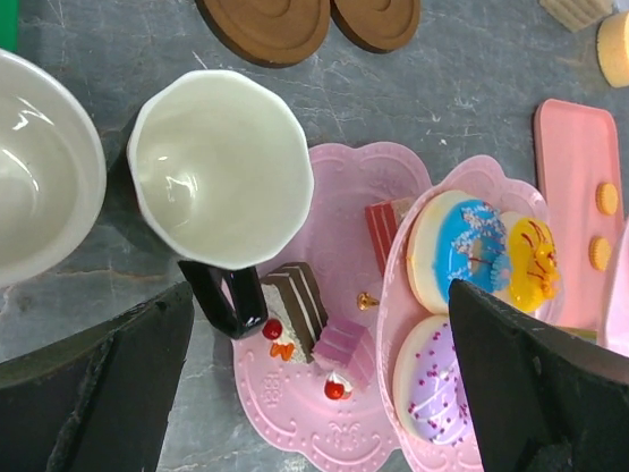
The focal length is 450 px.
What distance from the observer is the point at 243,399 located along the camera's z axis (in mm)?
284

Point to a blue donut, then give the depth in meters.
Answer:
(466,247), 0.225 meters

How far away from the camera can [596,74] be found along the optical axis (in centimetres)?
64.9

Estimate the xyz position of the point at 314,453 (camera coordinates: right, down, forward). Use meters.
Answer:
(0.000, 0.156, 0.318)

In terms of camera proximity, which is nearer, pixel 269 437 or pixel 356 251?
pixel 269 437

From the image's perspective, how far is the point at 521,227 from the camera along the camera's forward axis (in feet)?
0.89

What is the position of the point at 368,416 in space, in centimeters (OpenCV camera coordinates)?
(4.5, 14.8, 36.1)

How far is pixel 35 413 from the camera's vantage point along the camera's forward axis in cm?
7.0

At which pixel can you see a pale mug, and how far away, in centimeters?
(222, 168), 25.5 centimeters

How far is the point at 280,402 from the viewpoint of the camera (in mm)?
313

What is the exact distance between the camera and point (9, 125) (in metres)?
0.20

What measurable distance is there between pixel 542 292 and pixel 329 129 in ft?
0.65

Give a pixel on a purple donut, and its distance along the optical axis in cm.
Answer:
[438, 378], 21.6 cm

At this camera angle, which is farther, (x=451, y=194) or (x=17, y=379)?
(x=451, y=194)

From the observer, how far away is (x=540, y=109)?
530 millimetres

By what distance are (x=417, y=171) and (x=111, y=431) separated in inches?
13.20

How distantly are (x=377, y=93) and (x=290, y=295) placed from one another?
203mm

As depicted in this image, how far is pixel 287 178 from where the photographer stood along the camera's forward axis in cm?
21.7

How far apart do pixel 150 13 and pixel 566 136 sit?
52.4 cm

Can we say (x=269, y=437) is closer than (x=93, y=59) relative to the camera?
No
